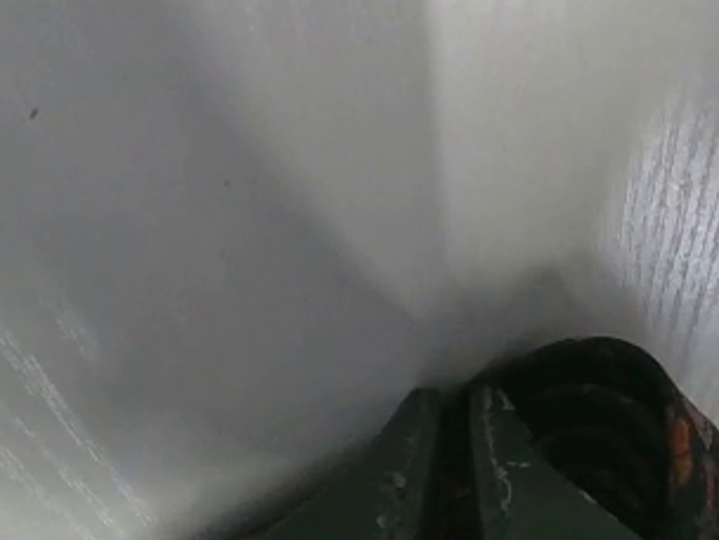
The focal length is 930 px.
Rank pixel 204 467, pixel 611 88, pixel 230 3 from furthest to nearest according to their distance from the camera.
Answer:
pixel 204 467, pixel 611 88, pixel 230 3

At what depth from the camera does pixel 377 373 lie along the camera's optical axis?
0.451 ft

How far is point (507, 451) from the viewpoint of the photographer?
0.112 meters

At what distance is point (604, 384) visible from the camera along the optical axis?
142 mm

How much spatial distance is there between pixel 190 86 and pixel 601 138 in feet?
0.173

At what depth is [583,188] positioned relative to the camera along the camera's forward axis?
0.400ft

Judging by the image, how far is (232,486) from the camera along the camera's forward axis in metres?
0.147

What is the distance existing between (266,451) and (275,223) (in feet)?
0.154

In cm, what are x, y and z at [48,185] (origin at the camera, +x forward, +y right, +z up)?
(9.7, -3.1, 0.9)

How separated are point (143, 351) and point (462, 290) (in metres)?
0.044

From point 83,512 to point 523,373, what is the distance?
0.070 m

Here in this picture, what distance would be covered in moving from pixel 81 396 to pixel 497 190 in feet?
0.195

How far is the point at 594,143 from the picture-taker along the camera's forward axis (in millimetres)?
116

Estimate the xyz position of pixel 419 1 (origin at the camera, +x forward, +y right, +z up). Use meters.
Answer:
(0.094, 0.006, 0.027)

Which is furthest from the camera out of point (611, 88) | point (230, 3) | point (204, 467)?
point (204, 467)

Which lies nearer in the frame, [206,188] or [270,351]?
[206,188]

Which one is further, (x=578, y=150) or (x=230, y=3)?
(x=578, y=150)

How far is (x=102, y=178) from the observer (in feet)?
0.322

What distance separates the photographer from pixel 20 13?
84 millimetres

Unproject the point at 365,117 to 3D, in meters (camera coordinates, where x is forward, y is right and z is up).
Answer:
(0.102, 0.001, 0.017)

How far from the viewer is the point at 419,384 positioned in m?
0.143

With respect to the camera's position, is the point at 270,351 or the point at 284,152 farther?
the point at 270,351

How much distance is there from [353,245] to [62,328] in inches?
1.40
